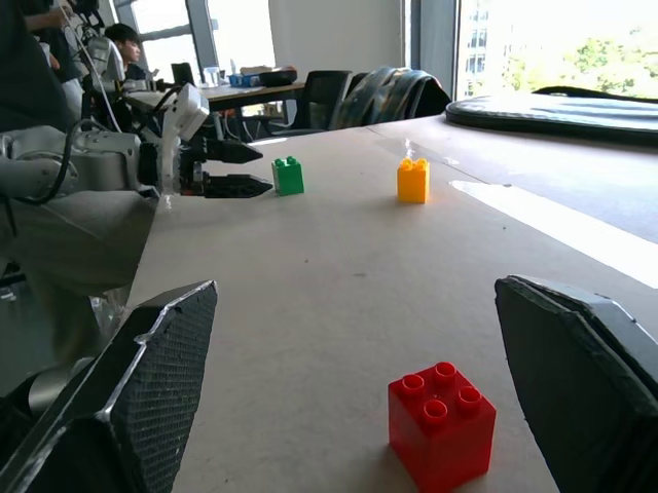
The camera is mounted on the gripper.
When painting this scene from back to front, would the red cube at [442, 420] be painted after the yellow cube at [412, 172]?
yes
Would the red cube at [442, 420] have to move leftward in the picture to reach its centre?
yes
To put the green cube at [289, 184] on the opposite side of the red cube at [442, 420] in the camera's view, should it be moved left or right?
right
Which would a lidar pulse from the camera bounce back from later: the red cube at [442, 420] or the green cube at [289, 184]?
the green cube
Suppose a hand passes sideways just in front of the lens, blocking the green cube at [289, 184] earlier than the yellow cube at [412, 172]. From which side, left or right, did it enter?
left
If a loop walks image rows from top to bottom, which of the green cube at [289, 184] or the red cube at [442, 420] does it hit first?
the green cube
